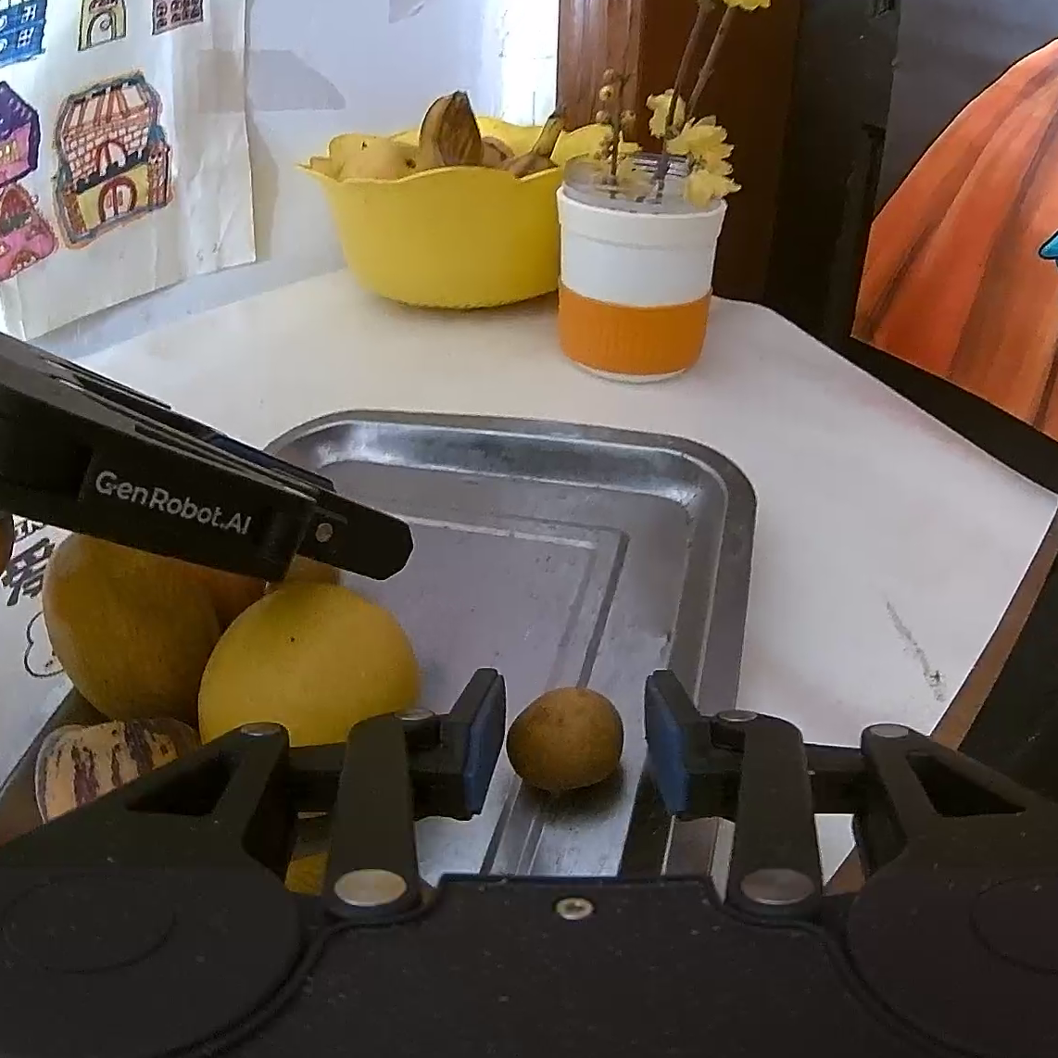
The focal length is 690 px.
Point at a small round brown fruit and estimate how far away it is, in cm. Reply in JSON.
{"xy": [564, 736], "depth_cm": 15.4}
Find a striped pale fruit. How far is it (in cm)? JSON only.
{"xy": [104, 762], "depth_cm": 11.9}
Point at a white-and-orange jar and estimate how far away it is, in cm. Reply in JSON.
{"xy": [632, 281], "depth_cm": 30.6}
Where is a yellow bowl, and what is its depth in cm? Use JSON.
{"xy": [447, 234], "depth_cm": 34.3}
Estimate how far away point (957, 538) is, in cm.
26.0
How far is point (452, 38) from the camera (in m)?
0.429
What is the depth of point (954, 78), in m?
0.407
